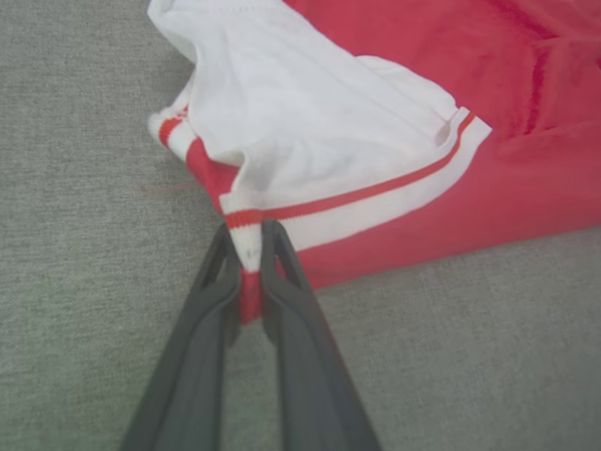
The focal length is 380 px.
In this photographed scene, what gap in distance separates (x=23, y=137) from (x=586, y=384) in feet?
0.873

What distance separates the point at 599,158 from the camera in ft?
0.742

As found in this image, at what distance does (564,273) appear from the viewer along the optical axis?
19.8 cm

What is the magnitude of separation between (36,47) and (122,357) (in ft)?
0.458

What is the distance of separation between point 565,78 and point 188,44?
0.236 meters

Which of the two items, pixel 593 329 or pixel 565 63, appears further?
pixel 565 63

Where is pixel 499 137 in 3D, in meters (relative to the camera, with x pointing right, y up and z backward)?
(0.107, 0.048, -0.209)

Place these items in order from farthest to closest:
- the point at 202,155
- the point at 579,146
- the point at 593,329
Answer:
1. the point at 579,146
2. the point at 593,329
3. the point at 202,155

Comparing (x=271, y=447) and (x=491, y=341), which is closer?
(x=271, y=447)

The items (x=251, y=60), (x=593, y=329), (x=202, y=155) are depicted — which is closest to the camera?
(x=202, y=155)

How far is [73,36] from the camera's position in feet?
0.522

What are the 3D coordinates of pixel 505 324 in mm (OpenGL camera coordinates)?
(91, -44, -176)

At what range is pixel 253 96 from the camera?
13.7 centimetres

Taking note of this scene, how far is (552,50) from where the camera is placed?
0.249m

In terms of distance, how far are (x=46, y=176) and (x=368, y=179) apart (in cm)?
12.2

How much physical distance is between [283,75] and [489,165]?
117 millimetres

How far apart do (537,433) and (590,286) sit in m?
0.082

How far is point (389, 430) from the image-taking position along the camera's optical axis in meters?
0.144

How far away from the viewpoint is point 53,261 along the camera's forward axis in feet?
0.398

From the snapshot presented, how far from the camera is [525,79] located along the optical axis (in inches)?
9.45

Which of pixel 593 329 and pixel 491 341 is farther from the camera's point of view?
pixel 593 329

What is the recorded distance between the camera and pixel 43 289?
118 millimetres

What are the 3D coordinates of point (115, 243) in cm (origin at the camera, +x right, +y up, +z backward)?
(-6.7, -0.7, -13.0)
